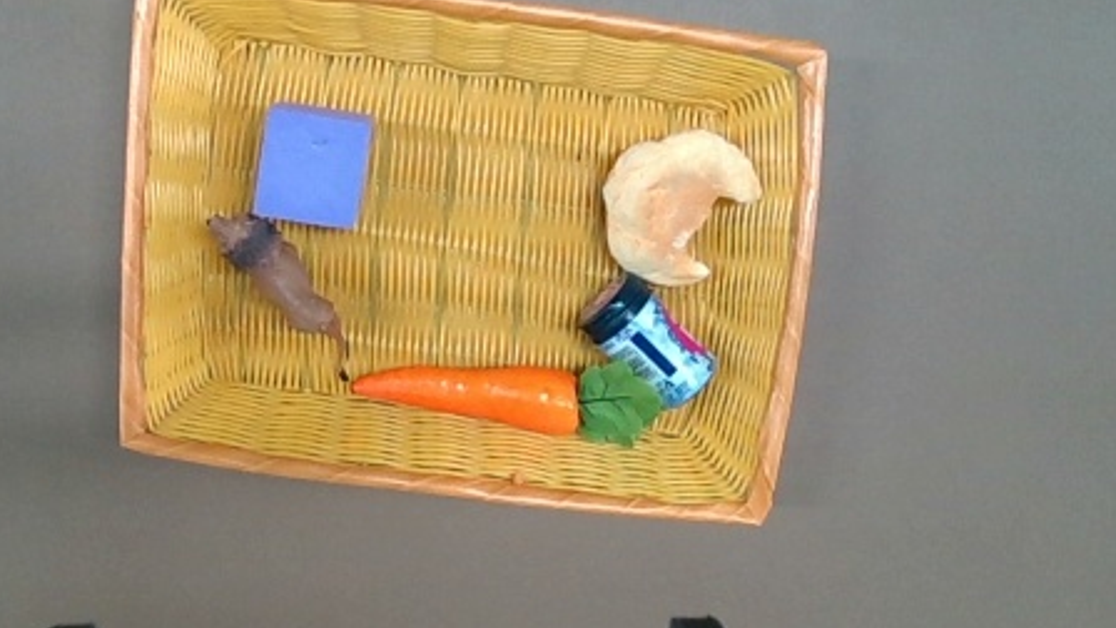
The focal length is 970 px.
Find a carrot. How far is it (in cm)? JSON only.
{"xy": [529, 397], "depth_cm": 59.5}
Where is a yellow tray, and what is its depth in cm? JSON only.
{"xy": [506, 105], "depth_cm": 59.8}
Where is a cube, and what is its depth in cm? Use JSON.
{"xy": [312, 148], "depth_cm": 53.8}
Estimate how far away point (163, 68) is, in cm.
54.1
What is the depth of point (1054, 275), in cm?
61.6
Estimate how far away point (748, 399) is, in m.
0.576
